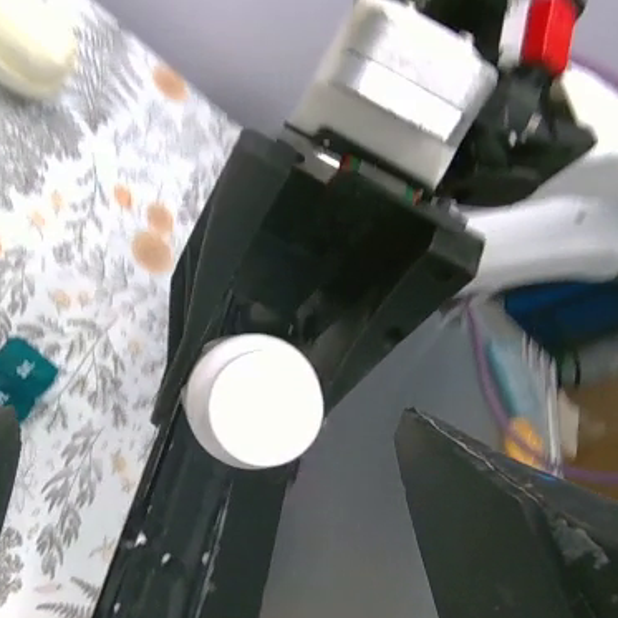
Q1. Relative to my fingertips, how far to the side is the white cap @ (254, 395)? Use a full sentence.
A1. The side-to-side move that centers the gripper on the white cap @ (254, 395) is 1.5 centimeters right.

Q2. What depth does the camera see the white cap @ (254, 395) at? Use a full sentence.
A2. Along the camera's viewing axis, the white cap @ (254, 395) is 21.7 centimeters out.

